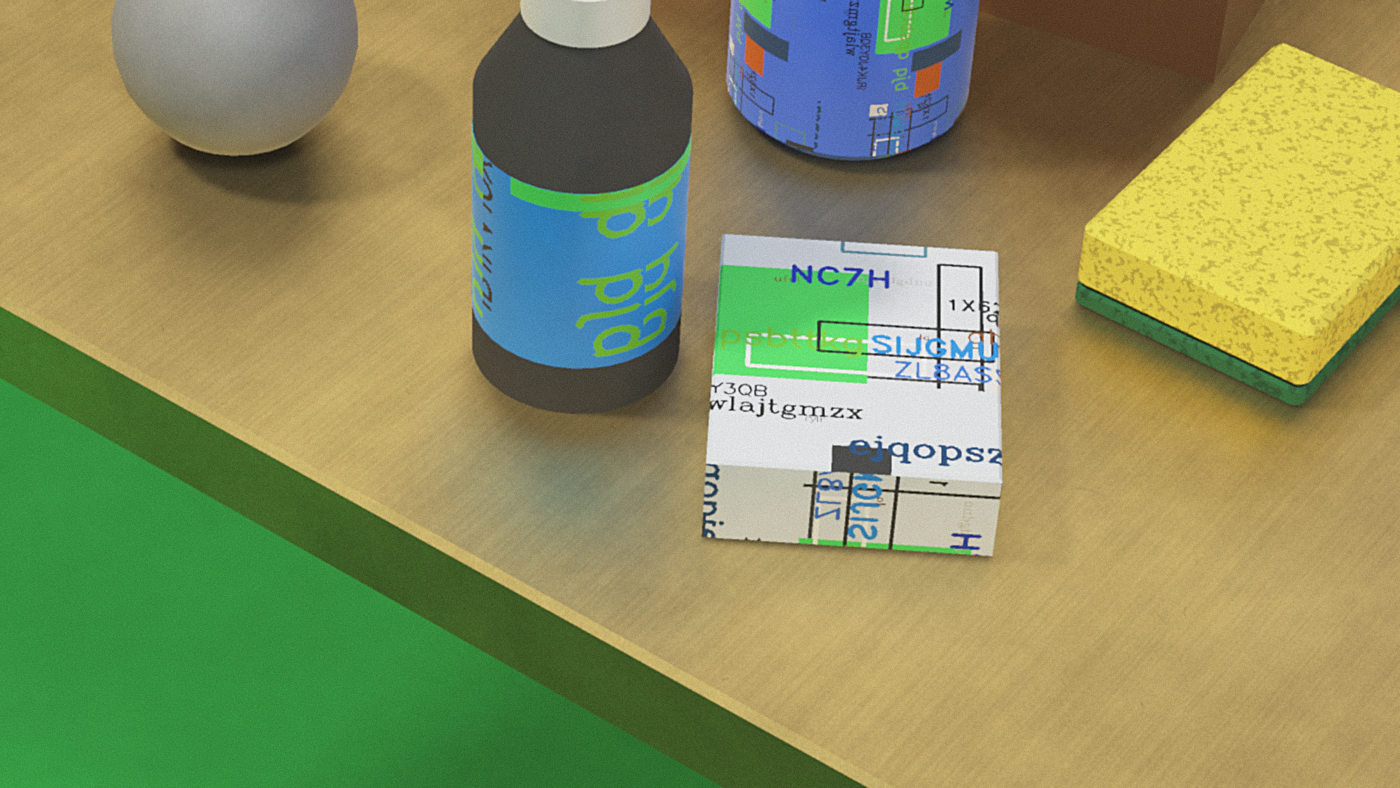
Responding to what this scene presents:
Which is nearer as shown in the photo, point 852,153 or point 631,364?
point 631,364

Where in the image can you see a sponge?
(1261,228)

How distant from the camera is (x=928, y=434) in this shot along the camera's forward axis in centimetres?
85.0

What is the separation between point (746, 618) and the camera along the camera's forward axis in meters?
0.838

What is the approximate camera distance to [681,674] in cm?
82.5

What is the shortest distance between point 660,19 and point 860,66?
0.300 ft

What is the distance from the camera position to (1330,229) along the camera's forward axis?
91.4cm

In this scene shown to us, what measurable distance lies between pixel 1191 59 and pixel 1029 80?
0.149ft

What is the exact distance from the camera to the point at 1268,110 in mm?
950

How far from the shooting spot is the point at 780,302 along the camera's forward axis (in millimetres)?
883

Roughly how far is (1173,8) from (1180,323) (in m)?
0.121

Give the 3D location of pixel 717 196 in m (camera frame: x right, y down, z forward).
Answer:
(0.005, -0.052, 0.954)

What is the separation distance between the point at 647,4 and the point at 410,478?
0.424 feet

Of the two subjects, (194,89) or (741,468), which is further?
(194,89)

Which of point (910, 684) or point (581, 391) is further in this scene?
point (581, 391)

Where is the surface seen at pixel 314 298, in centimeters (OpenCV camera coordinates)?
(-9.8, -2.4, 91.6)

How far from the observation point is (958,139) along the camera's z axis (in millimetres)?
977

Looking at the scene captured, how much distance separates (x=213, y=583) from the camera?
177.8 centimetres
